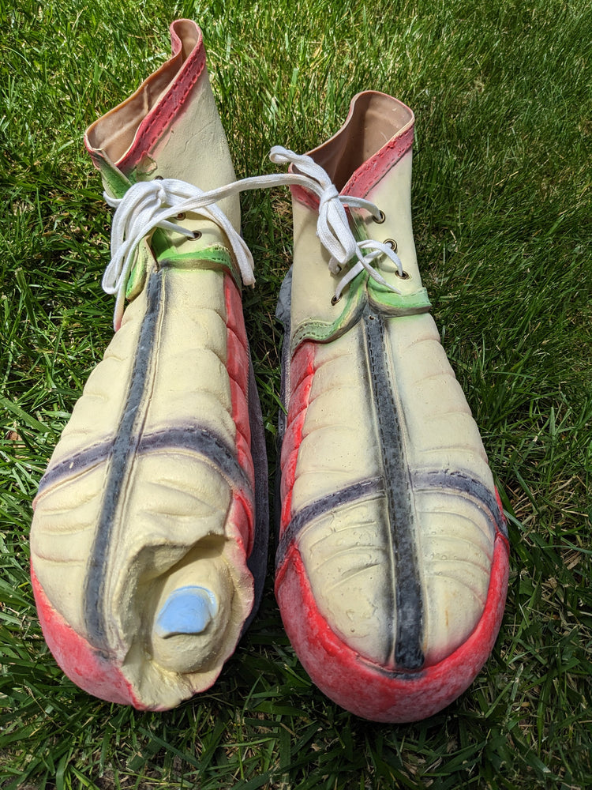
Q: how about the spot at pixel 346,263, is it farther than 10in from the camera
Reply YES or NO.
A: YES
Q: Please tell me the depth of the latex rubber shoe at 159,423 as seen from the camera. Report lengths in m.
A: About 0.491m.
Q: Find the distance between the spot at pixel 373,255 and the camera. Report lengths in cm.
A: 58.1cm.
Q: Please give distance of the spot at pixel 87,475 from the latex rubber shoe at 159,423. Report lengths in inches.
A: About 1.8in, straight-line.
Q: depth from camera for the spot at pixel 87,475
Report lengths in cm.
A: Estimated at 47.6cm.
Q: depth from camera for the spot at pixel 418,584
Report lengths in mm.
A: Looks like 460mm.
